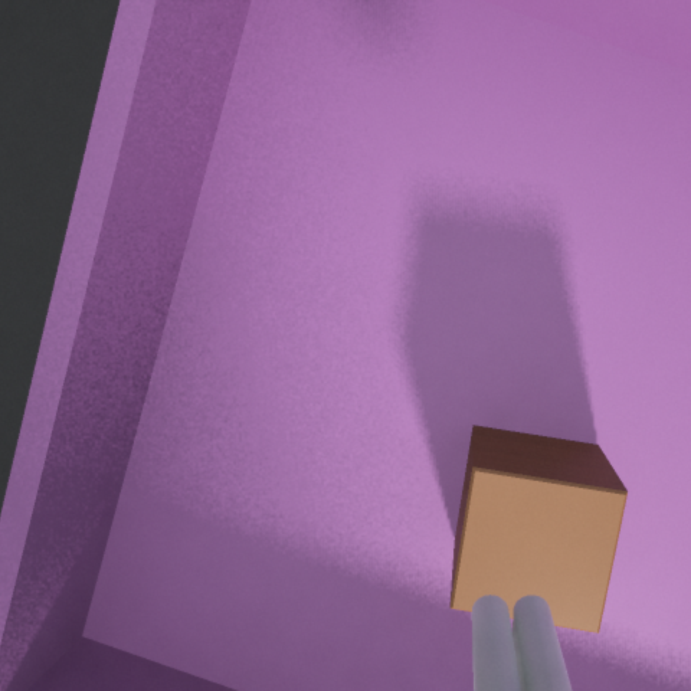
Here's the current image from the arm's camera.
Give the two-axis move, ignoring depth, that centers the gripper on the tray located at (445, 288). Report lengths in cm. 1.5 to the left; 6.4 up
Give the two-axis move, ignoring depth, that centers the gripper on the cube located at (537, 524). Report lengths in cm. 1.0 to the right; 0.6 up
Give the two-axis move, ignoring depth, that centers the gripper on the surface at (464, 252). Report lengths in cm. 0.9 to the left; 7.5 up
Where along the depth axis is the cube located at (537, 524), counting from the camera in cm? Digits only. 16.0
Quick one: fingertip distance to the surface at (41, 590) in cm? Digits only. 13.9
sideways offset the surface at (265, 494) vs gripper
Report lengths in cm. 7.4 to the left
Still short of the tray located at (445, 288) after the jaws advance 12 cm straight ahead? No.
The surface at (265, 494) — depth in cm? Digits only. 20.5
